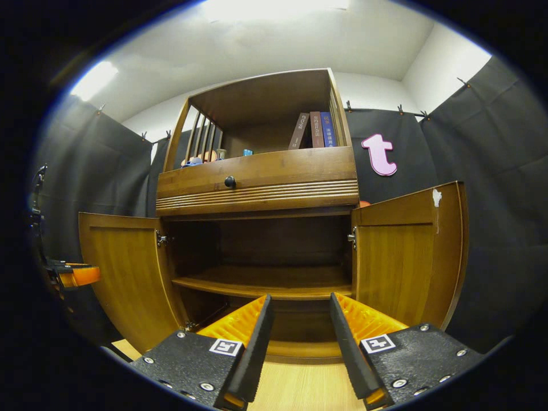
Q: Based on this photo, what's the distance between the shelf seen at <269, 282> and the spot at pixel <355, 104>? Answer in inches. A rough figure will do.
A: 57 in
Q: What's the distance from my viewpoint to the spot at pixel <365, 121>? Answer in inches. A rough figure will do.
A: 40 in
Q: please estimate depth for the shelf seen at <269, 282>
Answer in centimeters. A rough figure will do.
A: 54 cm
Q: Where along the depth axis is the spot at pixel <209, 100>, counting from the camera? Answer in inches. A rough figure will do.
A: 28 in
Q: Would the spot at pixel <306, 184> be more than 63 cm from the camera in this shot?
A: No
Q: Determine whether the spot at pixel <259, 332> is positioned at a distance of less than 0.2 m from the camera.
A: Yes
